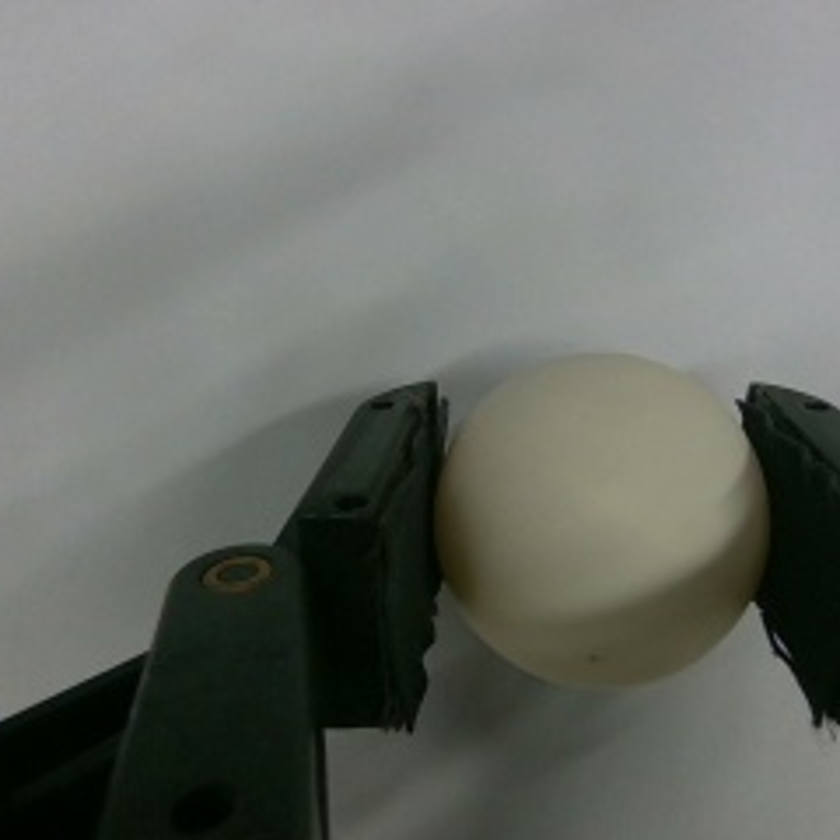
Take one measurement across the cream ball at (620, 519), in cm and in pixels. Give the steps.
Real size ≈ 3.6 cm
Opposite edges: (439, 519), (768, 519)
Size in pixels = 768 − 439 = 329 px
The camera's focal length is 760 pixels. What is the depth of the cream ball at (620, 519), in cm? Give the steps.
Depth = focal length × real size ÷ size in pixels = 760 × 3.6 ÷ 329 = 8.3 cm
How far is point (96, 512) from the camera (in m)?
0.108
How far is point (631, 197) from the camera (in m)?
0.119
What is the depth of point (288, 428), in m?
0.111
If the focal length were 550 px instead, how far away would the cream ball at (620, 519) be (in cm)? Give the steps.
Depth = focal length × real size ÷ size in pixels = 550 × 3.6 ÷ 329 = 6.0 cm
